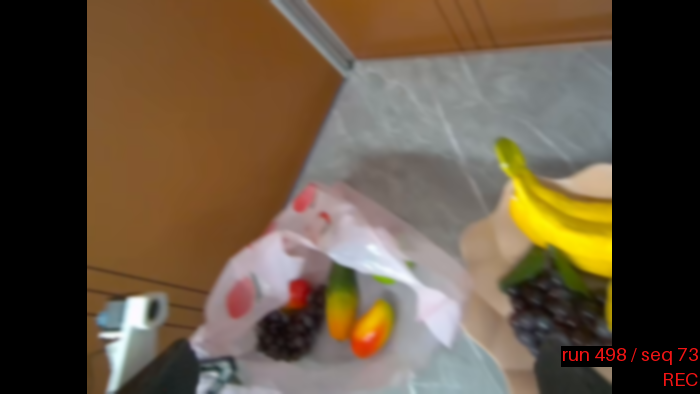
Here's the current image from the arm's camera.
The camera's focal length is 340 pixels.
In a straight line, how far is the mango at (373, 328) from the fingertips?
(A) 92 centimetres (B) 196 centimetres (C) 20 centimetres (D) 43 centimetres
D
